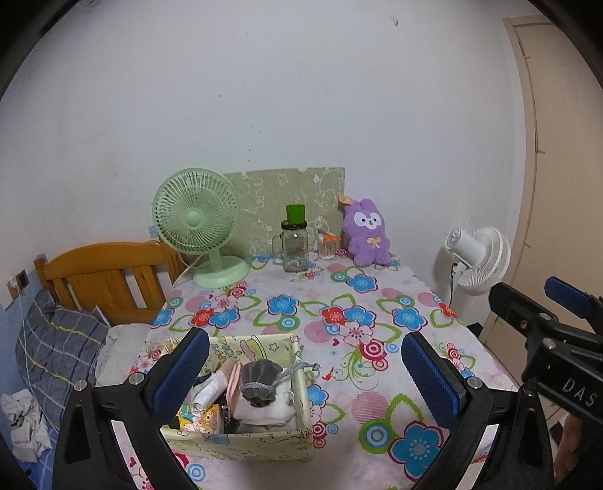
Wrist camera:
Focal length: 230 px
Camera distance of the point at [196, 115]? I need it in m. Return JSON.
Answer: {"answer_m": 0.55}
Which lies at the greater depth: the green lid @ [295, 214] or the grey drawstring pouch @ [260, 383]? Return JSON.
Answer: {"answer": "green lid"}
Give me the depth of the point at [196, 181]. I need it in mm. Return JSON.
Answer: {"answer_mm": 448}
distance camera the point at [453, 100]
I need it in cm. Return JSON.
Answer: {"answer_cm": 61}
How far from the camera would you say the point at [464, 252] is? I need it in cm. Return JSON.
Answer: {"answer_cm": 71}
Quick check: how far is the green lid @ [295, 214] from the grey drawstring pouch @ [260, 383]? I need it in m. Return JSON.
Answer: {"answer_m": 0.46}
